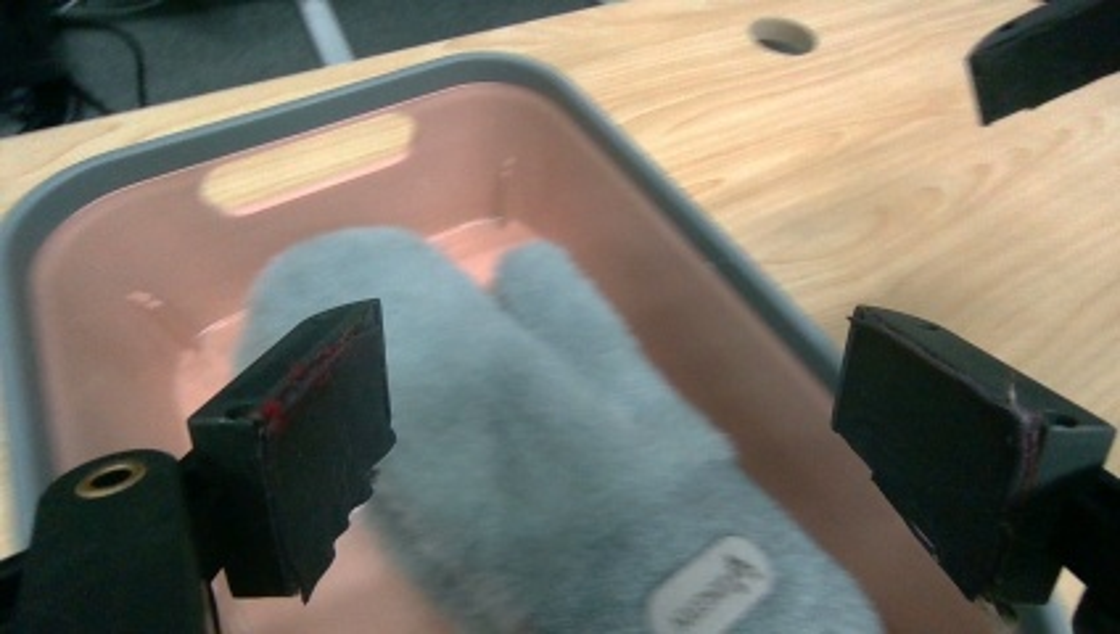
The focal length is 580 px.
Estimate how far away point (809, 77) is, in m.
0.40
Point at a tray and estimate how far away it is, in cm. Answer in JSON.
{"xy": [635, 183], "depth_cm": 21.0}
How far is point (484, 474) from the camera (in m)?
0.17
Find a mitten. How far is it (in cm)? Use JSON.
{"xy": [529, 384], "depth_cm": 18.7}
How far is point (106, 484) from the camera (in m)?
0.06
